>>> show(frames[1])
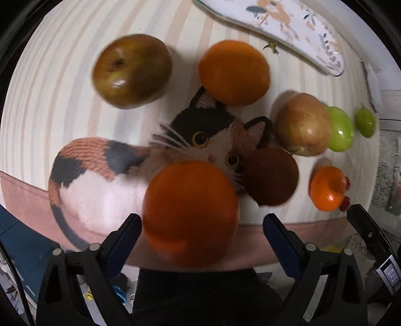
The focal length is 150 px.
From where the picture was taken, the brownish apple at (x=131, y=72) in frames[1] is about 0.077 m away.
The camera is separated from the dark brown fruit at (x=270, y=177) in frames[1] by 0.115 m.
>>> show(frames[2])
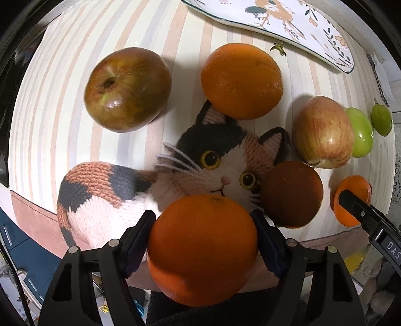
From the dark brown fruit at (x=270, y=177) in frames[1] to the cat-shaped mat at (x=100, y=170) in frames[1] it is 0.161 m.
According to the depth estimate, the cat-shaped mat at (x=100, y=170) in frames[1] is 0.134 m from the camera.
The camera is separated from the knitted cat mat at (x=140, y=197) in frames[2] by 0.132 m.
